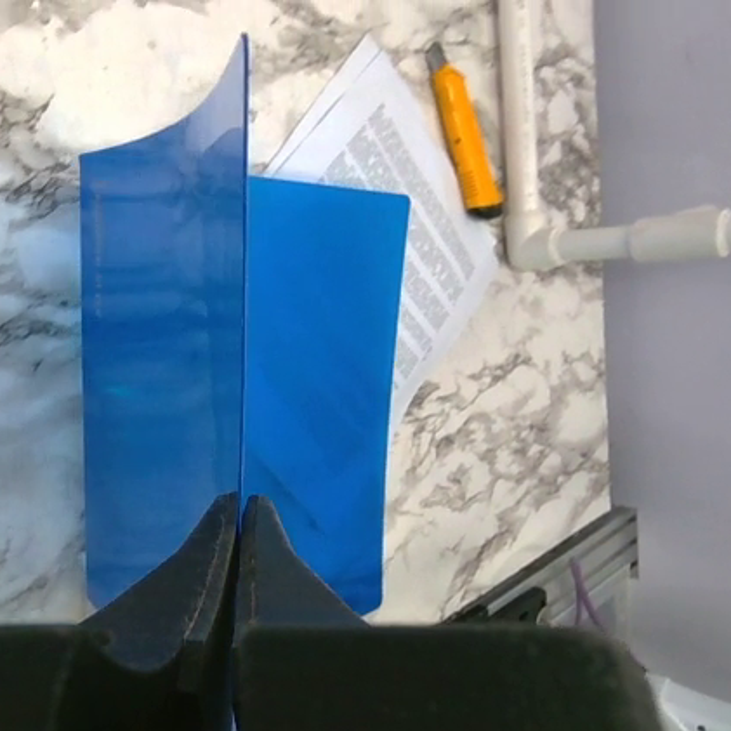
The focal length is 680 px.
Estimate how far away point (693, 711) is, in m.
0.498
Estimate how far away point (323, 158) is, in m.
0.470
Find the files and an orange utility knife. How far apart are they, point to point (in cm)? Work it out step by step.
Files: at (408, 191), depth: about 52.4 cm
Orange utility knife: at (466, 153), depth: about 54.6 cm
Offset across the image: about 6.4 cm
Depth offset = 54.6 - 52.4 = 2.2 cm
Straight-line distance = sqrt(offset across the image^2 + depth offset^2) = sqrt(6.4^2 + 2.2^2) = 6.8 cm
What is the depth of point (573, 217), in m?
0.690
